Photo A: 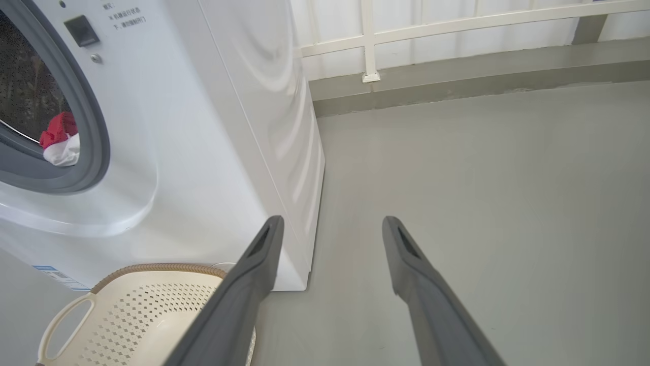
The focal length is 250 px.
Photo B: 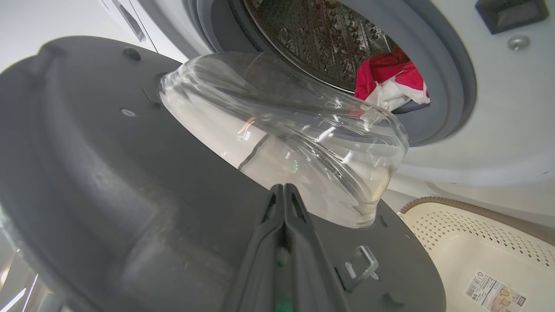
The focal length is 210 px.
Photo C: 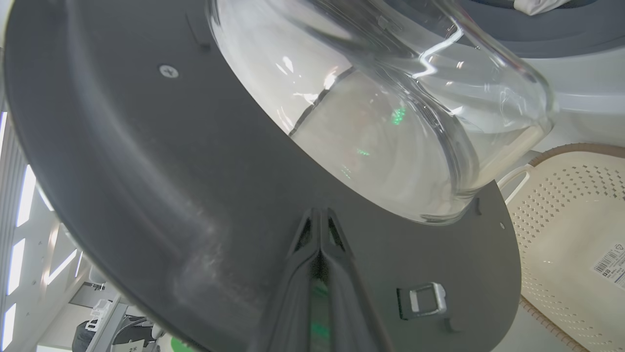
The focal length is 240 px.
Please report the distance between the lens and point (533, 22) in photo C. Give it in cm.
Seen from the camera, point (533, 22) in photo C lies at a depth of 26.0 cm.
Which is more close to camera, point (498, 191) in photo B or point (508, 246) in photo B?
Out of point (498, 191) in photo B and point (508, 246) in photo B, closest to the camera is point (498, 191) in photo B.
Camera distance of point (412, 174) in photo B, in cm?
The distance from the camera to point (412, 174) in photo B is 40.2 cm.
